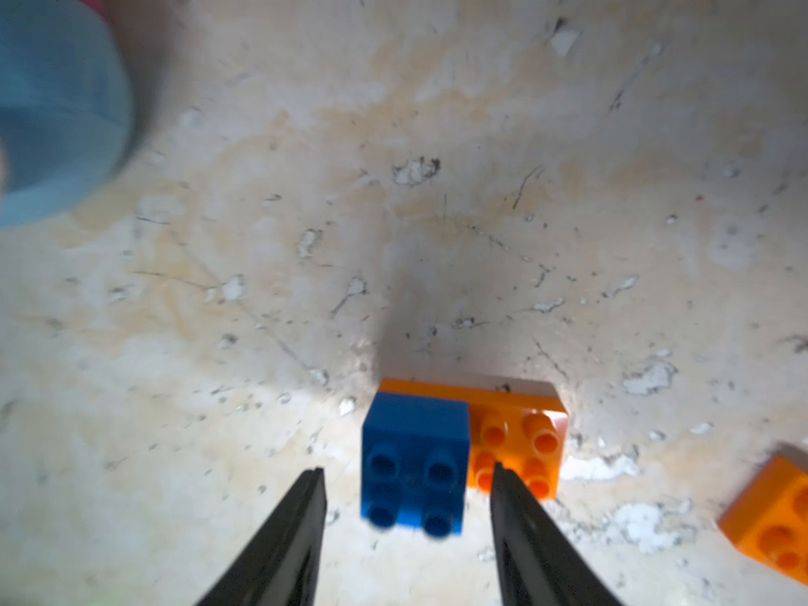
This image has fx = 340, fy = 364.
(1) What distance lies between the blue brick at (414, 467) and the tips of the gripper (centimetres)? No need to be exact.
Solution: approximately 1 cm
